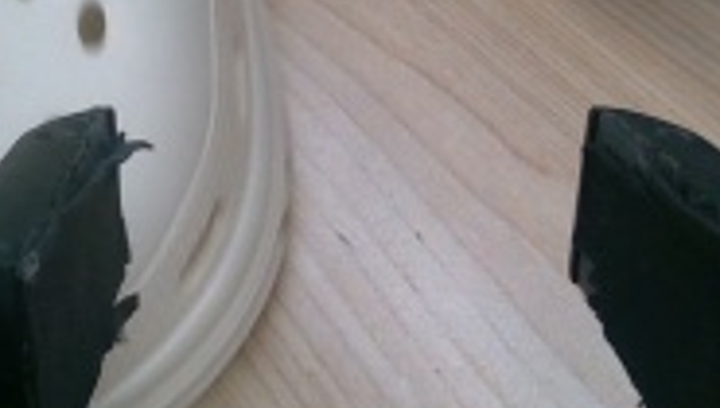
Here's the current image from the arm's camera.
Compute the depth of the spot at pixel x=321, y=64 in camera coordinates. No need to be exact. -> 22 cm
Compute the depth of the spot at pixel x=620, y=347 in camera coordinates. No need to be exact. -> 10 cm
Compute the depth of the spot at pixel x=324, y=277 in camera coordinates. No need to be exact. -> 20 cm
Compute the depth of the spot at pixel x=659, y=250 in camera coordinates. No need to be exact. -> 9 cm
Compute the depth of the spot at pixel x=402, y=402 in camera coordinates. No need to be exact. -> 18 cm
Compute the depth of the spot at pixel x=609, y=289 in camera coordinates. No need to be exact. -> 10 cm
